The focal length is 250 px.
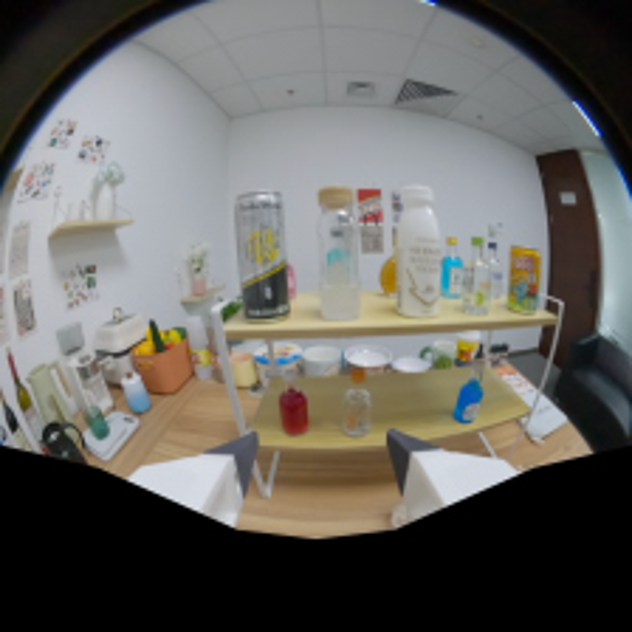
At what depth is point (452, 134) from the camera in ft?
5.205

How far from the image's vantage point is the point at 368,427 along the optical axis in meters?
0.314

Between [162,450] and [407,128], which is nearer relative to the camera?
[162,450]

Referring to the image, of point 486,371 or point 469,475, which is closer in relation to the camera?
point 469,475

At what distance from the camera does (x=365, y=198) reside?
1854 mm

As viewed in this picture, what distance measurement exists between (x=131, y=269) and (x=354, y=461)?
114.8 cm

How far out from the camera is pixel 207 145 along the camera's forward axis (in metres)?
1.398

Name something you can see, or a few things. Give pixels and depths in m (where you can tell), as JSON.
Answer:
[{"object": "two-tier wooden shelf", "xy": [424, 323], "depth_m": 0.245}, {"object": "dark can", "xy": [263, 255], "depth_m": 0.247}, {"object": "small wall shelf", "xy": [86, 227]}, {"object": "dark door", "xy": [582, 241]}, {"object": "small clear bottle", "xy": [356, 410]}, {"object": "white kettle", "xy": [119, 339], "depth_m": 0.612}]

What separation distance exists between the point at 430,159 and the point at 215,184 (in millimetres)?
1879

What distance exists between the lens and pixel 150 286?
1.037m

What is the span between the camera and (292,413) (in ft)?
1.010

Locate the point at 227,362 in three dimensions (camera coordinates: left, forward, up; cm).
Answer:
(10.0, 26.3, -5.1)

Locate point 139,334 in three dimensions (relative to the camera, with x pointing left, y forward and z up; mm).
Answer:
(623, 707, -59)

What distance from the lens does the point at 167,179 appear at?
1.046 metres

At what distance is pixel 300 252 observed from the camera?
202.3 centimetres

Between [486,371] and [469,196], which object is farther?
[469,196]

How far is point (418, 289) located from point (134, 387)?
2.400ft

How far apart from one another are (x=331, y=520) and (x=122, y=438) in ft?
1.755
